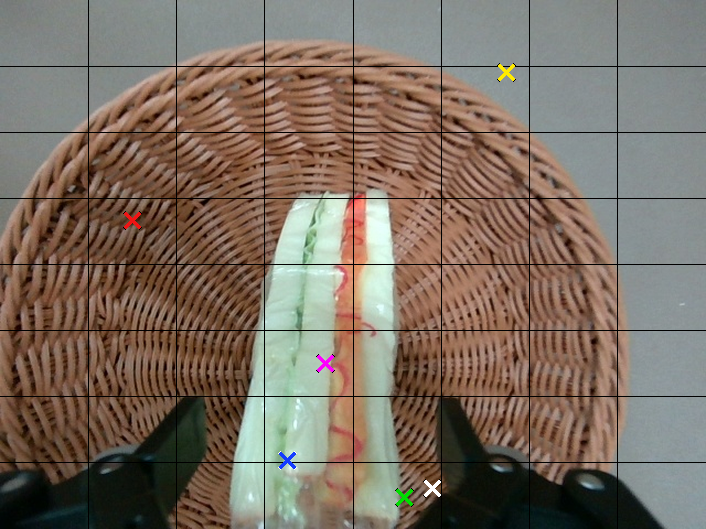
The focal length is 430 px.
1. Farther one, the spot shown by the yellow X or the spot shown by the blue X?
The spot shown by the yellow X is the more distant one.
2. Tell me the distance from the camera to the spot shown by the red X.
About 22.0 centimetres from the camera.
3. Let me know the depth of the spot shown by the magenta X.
It's 14.0 centimetres away.
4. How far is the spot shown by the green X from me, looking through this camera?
Its depth is about 24.1 centimetres.
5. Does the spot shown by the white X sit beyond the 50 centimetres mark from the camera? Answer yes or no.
No.
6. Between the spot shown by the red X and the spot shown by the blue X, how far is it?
Estimated: 16.0 centimetres.
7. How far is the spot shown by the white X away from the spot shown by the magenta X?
approx 14.7 centimetres
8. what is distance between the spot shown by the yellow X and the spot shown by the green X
Looks like 24.4 centimetres.
